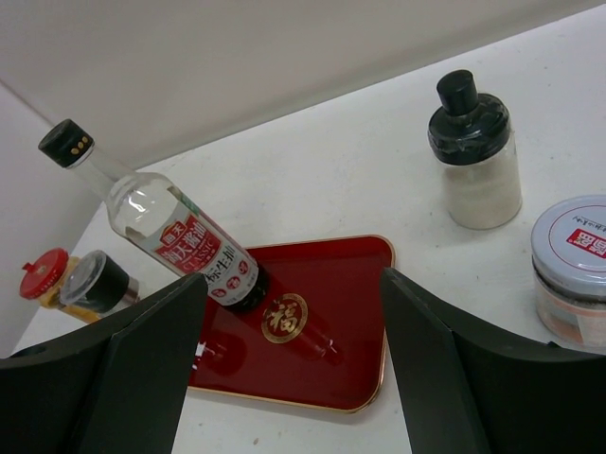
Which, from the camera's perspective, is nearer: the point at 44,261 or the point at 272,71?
the point at 44,261

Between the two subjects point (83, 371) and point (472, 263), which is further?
point (472, 263)

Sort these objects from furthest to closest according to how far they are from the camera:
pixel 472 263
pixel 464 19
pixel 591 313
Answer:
pixel 464 19
pixel 472 263
pixel 591 313

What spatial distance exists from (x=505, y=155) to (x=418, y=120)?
0.21 m

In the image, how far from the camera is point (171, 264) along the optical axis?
1.111ft

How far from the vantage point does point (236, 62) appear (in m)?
0.61

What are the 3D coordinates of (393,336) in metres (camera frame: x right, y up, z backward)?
(0.031, -0.037, -0.129)

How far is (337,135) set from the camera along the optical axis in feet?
1.75

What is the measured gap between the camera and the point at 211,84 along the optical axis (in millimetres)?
657

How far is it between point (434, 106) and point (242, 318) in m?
0.35

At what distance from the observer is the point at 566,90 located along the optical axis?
0.39 metres

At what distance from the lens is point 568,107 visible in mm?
374

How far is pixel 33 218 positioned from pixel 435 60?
0.81 metres

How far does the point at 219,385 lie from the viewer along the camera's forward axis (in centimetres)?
37.8

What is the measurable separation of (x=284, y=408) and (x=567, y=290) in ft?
0.80

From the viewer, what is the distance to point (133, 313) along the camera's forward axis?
9.8 cm

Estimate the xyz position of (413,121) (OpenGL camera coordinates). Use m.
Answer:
(0.139, 0.139, -0.473)
